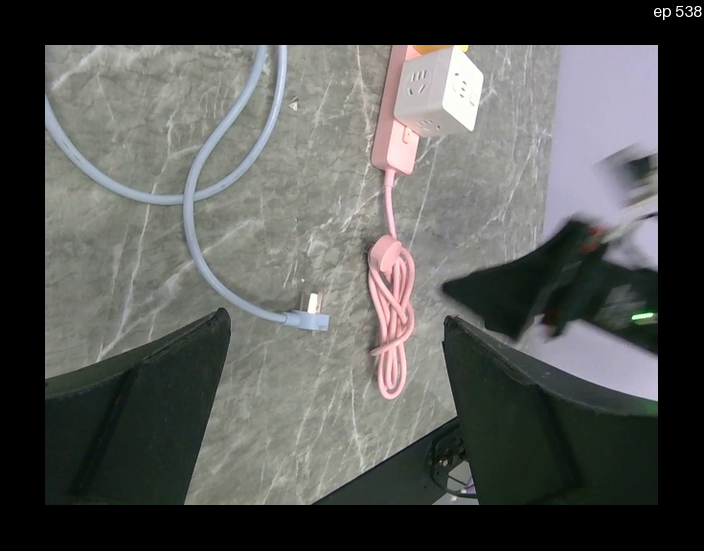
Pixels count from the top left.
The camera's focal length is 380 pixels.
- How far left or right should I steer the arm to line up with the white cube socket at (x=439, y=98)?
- Right 84 mm
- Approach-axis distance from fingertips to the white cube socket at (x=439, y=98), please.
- 262 mm
